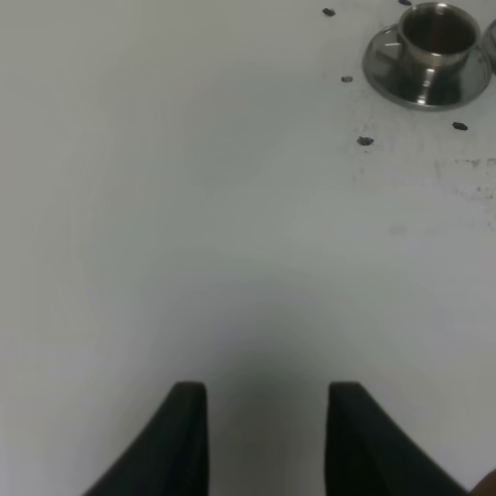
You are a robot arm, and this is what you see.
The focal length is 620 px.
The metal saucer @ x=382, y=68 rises 0.02 m from the table.
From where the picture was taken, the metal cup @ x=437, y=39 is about 0.48 m away.
